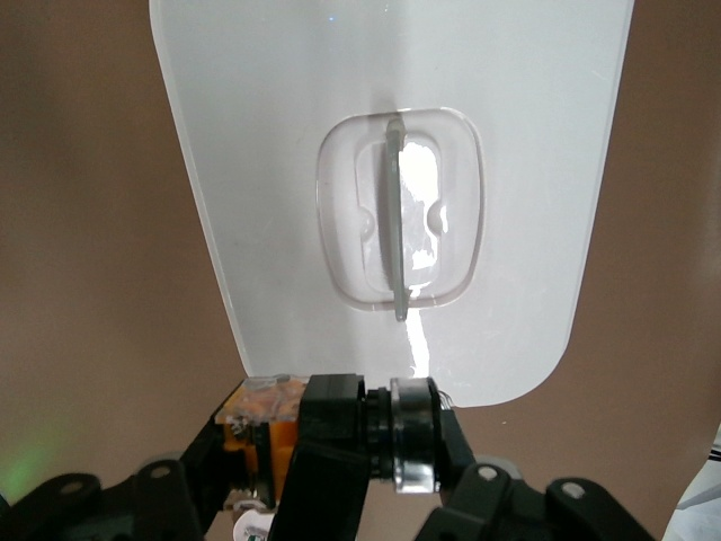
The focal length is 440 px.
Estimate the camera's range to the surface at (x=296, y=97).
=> 0.222 m
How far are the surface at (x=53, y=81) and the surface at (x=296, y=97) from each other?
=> 0.266 m
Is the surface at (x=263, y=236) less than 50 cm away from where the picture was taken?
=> Yes
